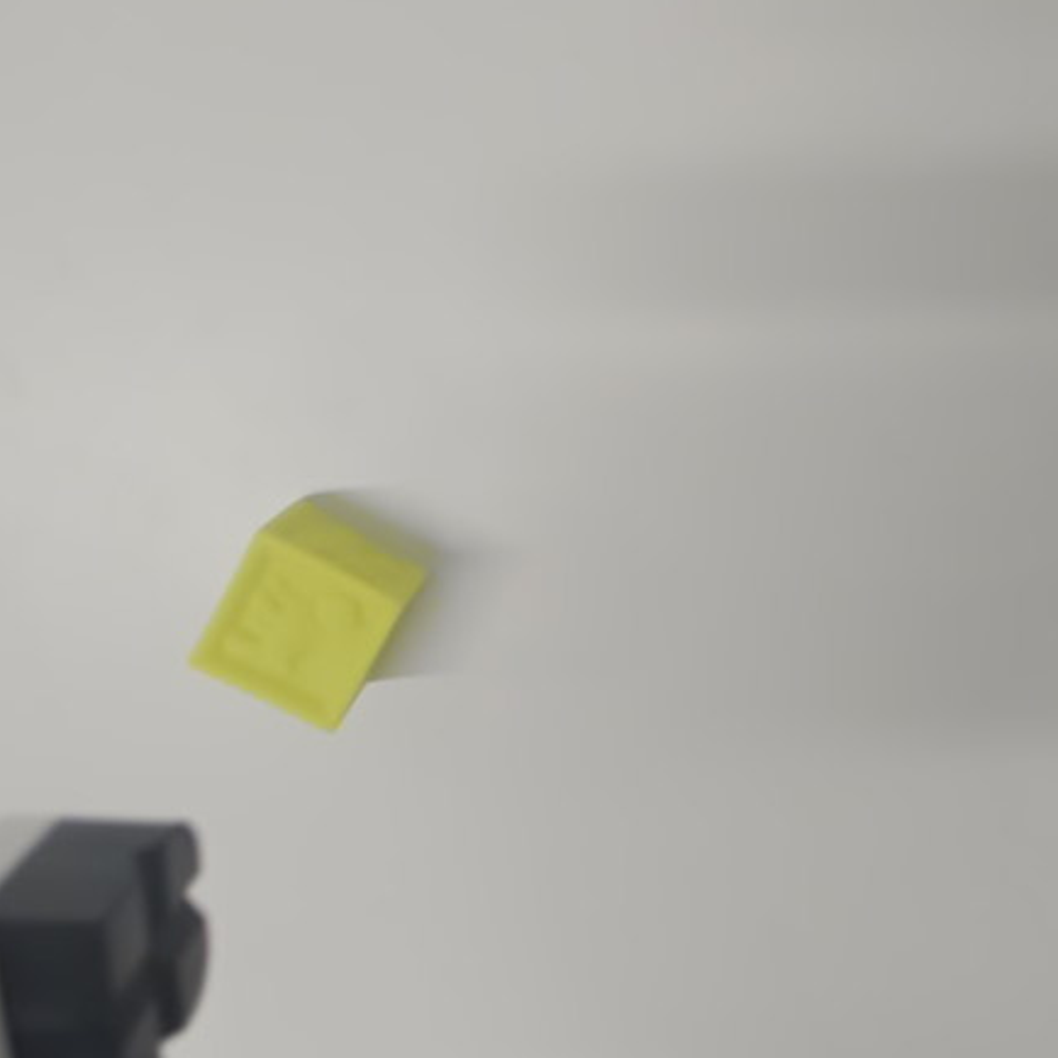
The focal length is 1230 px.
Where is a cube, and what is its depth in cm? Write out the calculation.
Position in the image: (308, 613)
Edge pixels: (260, 696), (357, 529)
Size in pixels = sqrt((357 - 260)^2 + (696 - 529)^2) = 193 px
Actual size: about 6.9 cm
Distance from the camera = focal length * actual size / size in pixels = 1230 * 6.9 / 193 = 44.0 cm
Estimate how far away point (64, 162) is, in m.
0.43
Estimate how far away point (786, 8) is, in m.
0.43
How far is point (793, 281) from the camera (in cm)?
45.3
